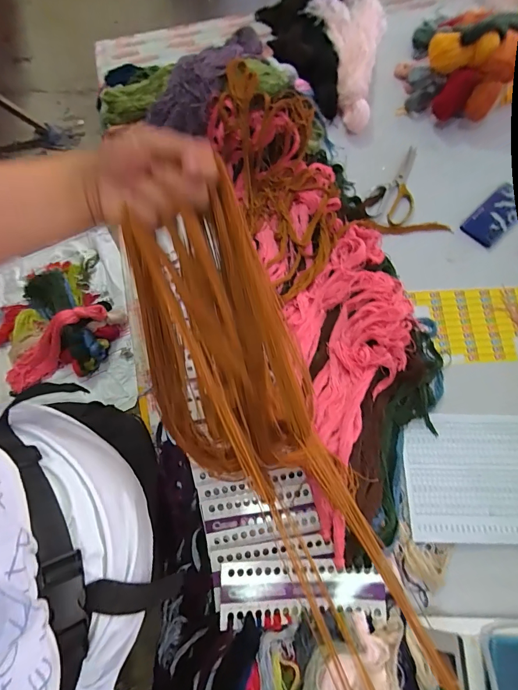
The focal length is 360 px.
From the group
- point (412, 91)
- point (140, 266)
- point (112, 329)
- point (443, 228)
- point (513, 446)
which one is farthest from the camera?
point (112, 329)

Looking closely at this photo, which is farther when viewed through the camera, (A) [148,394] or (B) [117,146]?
(A) [148,394]

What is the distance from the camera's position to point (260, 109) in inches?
28.92

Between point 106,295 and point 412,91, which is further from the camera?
point 106,295

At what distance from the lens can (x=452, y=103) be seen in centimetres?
80.9

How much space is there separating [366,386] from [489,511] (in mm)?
290

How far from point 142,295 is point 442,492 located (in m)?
0.584

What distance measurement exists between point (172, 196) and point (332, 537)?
50.5 cm

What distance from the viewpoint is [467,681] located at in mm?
488

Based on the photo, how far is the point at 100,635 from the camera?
28.3 centimetres

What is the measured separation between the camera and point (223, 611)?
0.517 m

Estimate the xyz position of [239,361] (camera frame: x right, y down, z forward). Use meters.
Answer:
(-0.019, 0.016, 0.356)

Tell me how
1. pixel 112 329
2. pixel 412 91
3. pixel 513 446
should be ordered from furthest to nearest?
pixel 112 329 → pixel 412 91 → pixel 513 446

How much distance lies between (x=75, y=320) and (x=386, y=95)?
1138 mm

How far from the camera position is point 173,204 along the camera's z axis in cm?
31.6

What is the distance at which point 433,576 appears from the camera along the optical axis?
580 millimetres

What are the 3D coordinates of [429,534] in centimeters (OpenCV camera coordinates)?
(27.9, 31.0, 59.7)

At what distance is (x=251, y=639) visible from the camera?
50.7cm

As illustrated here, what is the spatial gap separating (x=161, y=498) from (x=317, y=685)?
0.344m

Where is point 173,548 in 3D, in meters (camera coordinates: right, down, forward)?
(-0.140, 0.332, 0.593)

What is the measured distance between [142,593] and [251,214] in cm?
68.2

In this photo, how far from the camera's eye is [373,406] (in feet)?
2.090
